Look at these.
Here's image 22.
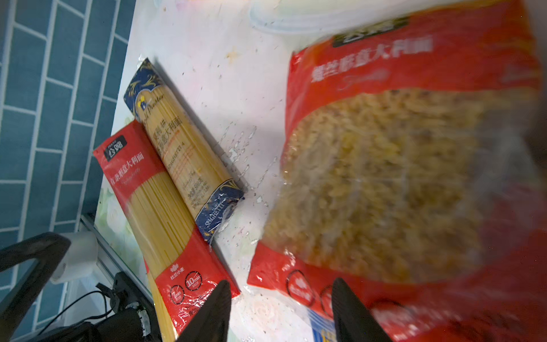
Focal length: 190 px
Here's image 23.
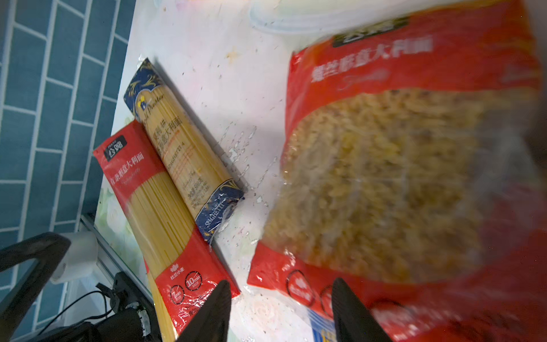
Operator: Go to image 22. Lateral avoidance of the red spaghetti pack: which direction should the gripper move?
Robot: right
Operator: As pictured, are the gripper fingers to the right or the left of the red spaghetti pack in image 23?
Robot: right
